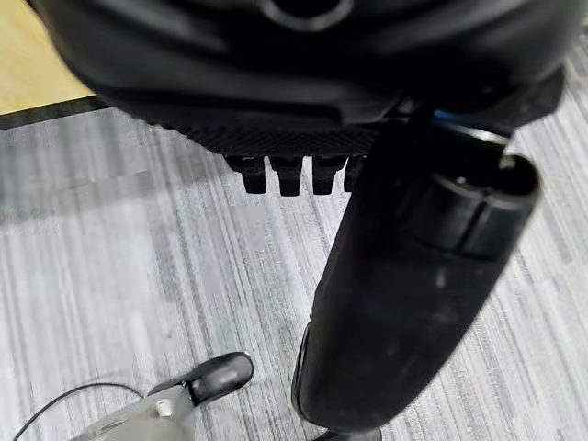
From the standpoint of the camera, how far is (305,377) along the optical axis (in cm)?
7.8

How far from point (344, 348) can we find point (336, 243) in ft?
0.08

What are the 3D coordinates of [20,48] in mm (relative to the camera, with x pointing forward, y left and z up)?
(411, 439, 281)

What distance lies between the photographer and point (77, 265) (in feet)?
1.83

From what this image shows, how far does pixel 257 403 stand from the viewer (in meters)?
0.55

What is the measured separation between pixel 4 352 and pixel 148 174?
1.407 feet

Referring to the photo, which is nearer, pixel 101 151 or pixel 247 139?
pixel 247 139

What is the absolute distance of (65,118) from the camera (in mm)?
606

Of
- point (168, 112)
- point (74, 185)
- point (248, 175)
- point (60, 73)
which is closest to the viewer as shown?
point (168, 112)

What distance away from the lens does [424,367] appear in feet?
0.21

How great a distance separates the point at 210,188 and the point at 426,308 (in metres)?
0.62

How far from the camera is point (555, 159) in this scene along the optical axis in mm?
752

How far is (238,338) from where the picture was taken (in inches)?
22.37

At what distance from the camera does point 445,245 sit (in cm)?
5.1

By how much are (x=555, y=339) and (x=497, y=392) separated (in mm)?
193

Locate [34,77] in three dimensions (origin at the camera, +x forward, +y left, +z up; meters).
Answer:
(0.471, 0.472, 0.266)

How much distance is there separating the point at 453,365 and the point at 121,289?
2.328 ft

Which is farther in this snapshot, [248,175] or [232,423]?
[232,423]

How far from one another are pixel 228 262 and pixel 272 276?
0.10 m

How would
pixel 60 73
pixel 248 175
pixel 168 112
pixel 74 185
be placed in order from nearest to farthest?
pixel 168 112 → pixel 248 175 → pixel 60 73 → pixel 74 185

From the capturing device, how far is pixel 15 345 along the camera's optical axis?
518 millimetres

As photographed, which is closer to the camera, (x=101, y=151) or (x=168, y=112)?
(x=168, y=112)

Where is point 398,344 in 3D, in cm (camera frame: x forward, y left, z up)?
(6.1, -1.9, -2.4)
